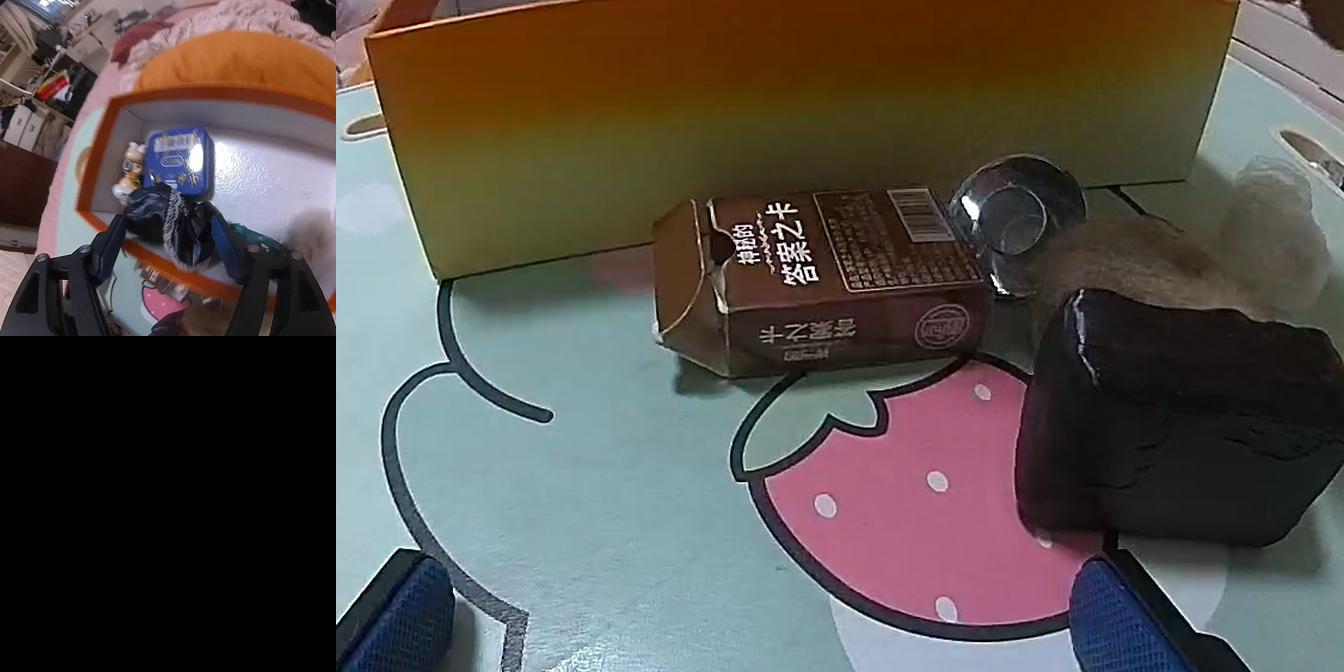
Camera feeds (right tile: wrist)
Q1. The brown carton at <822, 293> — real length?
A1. around 67 mm

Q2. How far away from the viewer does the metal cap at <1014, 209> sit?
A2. It's 151 mm away.

